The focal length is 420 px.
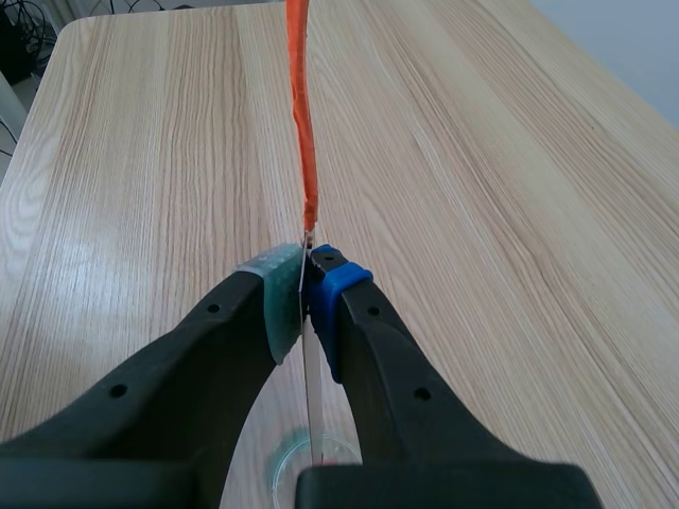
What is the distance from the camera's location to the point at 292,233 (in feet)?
1.005

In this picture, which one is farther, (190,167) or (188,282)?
(190,167)

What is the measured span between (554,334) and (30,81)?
7.309 feet

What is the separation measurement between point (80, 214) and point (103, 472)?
32.4 centimetres

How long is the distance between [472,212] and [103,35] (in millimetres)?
469

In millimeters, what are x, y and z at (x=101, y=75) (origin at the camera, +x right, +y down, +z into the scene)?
(-255, -184, 427)

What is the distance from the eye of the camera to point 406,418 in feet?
0.199

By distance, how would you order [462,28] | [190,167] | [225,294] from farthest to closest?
[462,28]
[190,167]
[225,294]

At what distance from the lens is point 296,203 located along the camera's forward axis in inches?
12.81

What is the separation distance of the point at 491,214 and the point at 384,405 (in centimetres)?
28.6

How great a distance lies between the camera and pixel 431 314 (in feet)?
0.885

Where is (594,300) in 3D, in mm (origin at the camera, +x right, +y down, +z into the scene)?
(169, 33, 280)

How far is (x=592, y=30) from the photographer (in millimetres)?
584

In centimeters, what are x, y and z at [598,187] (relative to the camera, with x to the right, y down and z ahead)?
(21.4, -5.5, 34.7)

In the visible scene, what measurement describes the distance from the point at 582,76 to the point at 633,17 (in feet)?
0.628

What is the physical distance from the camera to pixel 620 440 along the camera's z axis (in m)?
0.225

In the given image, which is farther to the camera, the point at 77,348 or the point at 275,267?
the point at 77,348

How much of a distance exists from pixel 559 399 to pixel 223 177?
0.287m

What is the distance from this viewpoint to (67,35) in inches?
18.77

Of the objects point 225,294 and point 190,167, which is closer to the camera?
point 225,294

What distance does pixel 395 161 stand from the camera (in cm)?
35.9

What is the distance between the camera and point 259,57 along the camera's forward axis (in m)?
0.457

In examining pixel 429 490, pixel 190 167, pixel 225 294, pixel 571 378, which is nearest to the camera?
pixel 429 490
